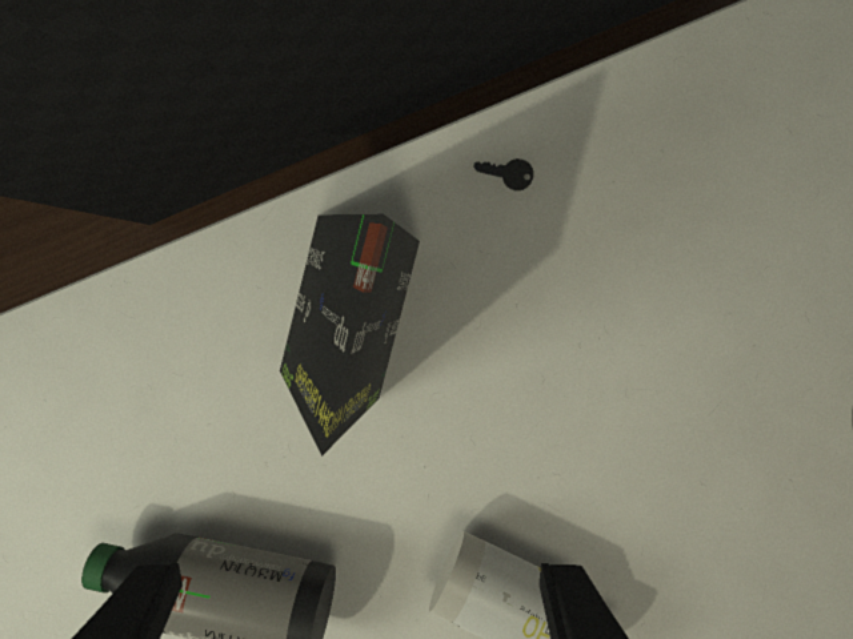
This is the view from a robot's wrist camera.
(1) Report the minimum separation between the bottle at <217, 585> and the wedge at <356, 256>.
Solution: ~110 millimetres
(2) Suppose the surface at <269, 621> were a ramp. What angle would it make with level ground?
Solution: ~9 deg
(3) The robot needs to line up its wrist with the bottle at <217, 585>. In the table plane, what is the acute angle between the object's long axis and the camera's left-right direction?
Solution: ~10 deg
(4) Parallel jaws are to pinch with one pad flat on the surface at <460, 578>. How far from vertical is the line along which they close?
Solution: ~21 deg
